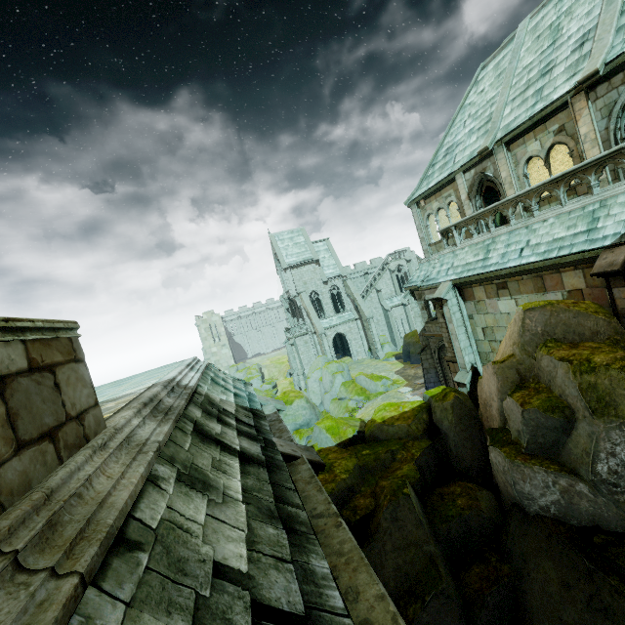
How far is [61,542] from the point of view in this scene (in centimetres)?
147

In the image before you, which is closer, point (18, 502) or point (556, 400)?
point (18, 502)

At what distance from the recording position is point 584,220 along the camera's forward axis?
973 centimetres

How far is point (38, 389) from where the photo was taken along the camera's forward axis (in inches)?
78.2

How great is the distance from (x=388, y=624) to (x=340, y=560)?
727mm

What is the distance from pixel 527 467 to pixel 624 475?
1827mm

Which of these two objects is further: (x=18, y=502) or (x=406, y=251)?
(x=406, y=251)

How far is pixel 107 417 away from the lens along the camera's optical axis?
3354 mm

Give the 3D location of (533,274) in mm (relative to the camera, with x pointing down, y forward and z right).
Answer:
(-1366, 11352, 8035)

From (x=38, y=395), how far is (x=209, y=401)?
377 cm

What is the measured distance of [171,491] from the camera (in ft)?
7.73

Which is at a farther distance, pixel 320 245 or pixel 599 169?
pixel 320 245

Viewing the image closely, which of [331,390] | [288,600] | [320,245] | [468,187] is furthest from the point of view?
[320,245]

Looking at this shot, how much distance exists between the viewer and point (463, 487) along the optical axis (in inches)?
393

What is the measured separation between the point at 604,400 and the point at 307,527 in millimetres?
7617

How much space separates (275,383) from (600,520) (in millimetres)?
48639

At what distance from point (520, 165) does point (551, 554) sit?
1436 centimetres

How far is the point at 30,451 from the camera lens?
1759 millimetres

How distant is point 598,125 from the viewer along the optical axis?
10938 millimetres

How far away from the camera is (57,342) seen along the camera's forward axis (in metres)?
2.36

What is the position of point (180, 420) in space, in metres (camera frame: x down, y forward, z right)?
(1.30, 3.77, -1.59)

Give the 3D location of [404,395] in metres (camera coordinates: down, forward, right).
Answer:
(6.82, 25.52, 7.54)

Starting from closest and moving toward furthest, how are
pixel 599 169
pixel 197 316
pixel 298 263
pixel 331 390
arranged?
pixel 599 169
pixel 331 390
pixel 298 263
pixel 197 316
